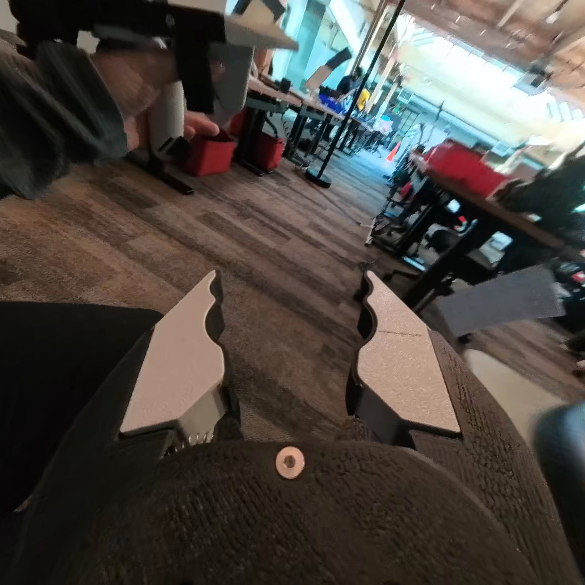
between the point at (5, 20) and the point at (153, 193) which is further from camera Farther: the point at (5, 20)
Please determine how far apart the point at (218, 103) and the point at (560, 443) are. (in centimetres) Looks like 36.2 centimeters.
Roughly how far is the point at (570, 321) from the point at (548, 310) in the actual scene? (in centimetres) approx 277.3 centimeters
